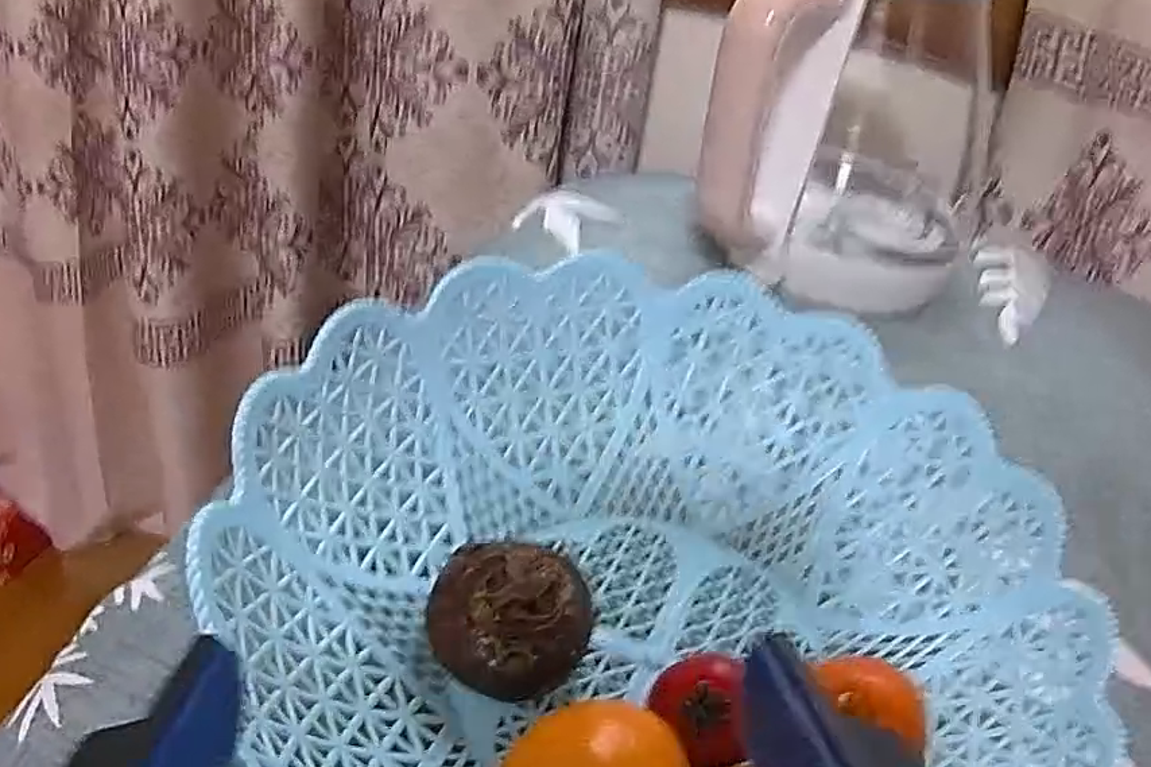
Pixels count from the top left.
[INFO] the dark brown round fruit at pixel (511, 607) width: 0.039 meters
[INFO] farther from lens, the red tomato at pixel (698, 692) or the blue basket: the blue basket
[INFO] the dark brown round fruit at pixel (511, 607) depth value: 0.188 meters
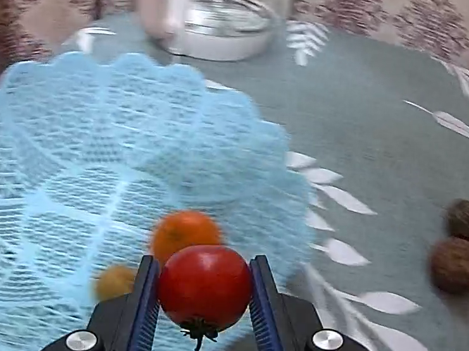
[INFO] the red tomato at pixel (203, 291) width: 0.028 meters
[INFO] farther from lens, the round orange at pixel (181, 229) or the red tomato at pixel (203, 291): the round orange
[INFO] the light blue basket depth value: 0.246 meters
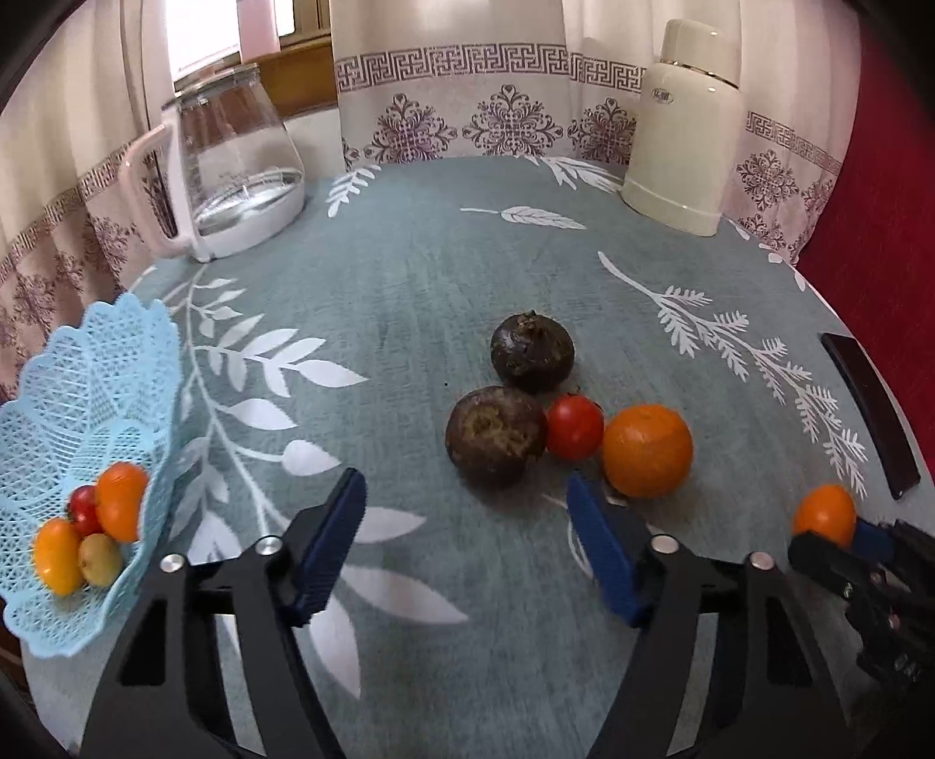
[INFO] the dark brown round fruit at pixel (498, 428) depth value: 0.135 meters
